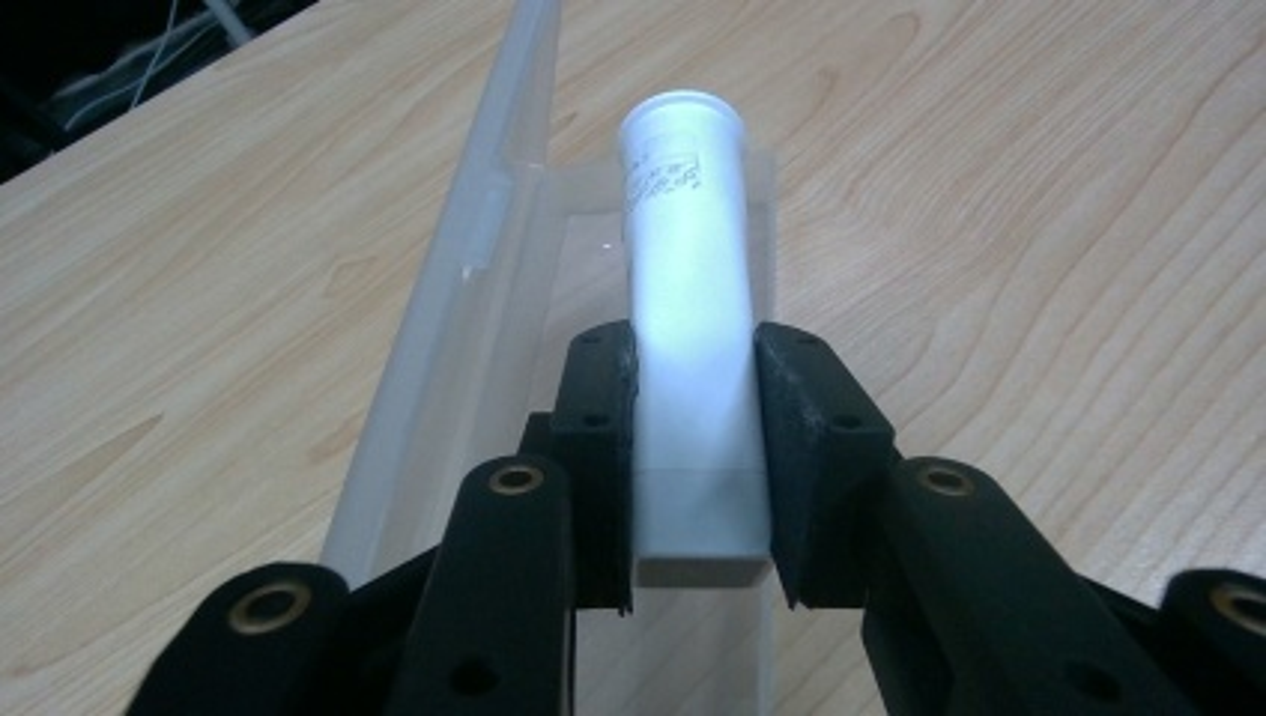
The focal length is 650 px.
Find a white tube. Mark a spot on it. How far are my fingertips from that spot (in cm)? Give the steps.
Where the fingertips would meet: at (688, 401), depth ≈ 11.4 cm
White tube: at (700, 493), depth ≈ 9.0 cm
Ahead = object depth − fingertip depth = 9.0 − 11.4 = -2.4 cm
Right of the fingertips ≈ 0.0 cm
Down from the fingertips ≈ 1.1 cm
Distance = √(ahead² + right² + down²) = √((-2.4)² + 0.0² + 1.1²) = 2.6 cm
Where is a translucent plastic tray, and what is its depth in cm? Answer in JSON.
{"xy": [524, 269], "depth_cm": 19.5}
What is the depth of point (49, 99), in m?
1.483
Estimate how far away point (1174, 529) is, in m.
0.136
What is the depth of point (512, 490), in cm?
7.1
